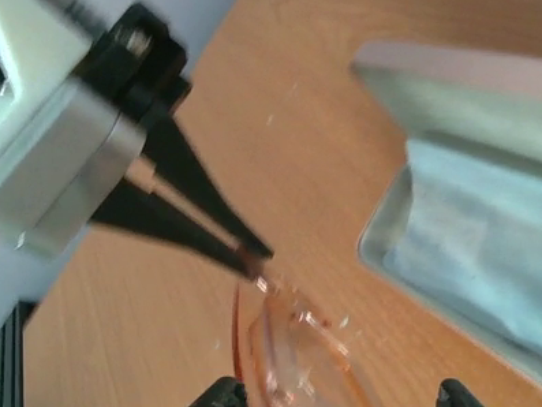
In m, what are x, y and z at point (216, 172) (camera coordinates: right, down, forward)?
(-0.047, -0.027, 0.480)

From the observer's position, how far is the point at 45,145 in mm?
135

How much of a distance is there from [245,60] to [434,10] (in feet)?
0.756

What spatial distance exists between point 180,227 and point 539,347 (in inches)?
5.85

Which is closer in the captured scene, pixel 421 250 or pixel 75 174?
pixel 75 174

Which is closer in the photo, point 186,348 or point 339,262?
point 339,262

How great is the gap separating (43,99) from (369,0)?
1.056ft

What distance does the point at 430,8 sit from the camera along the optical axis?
0.342 metres

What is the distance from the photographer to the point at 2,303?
0.771 m

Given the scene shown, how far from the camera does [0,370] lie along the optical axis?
70.8 centimetres

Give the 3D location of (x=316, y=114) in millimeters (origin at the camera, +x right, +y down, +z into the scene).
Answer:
(34, -66, 396)

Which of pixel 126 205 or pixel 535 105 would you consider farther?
pixel 126 205

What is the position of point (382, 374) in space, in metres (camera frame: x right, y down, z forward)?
(0.055, 0.085, 0.258)

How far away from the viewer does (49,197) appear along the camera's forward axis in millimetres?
139

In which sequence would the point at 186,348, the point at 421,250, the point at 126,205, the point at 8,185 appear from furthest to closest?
the point at 186,348
the point at 421,250
the point at 126,205
the point at 8,185

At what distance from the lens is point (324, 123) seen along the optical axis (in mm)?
383

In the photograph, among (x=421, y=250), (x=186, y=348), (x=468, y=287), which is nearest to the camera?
(x=468, y=287)

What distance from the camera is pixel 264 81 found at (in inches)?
18.91

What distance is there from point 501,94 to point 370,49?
76mm

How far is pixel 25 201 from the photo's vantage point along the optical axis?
0.447ft

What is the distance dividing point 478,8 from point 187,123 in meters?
0.342

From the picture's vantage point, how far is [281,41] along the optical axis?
1.592ft

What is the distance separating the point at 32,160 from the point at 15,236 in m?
0.019
